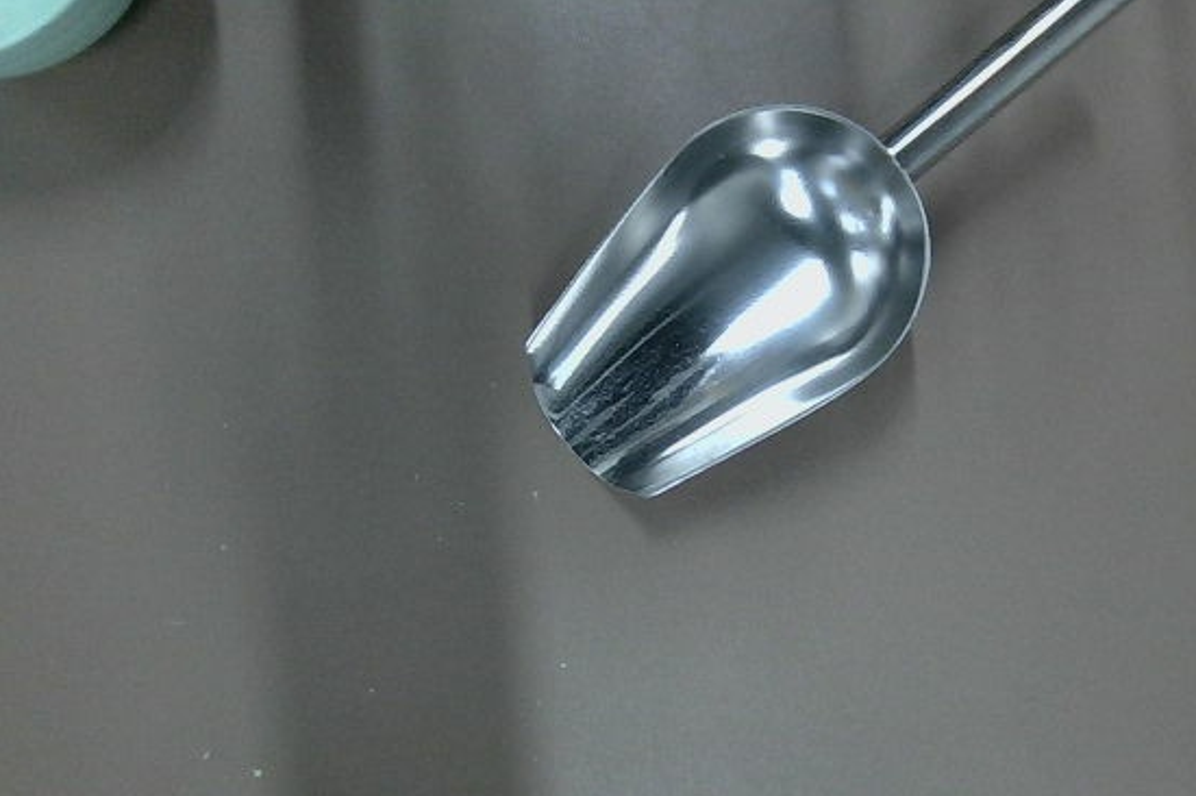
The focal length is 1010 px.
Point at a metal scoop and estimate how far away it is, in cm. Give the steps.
Location: (760, 281)
Edge pixels: (754, 109), (924, 280)
Size in the image = sqrt((924 - 754)**2 + (280 - 109)**2) = 241 px
Physical size ~ 7.8 cm
Distance = focal length * physical size / size in the image = 1010 * 7.8 / 241 = 32.7 cm
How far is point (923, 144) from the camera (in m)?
0.32
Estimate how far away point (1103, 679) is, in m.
0.37
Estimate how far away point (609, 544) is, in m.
0.36
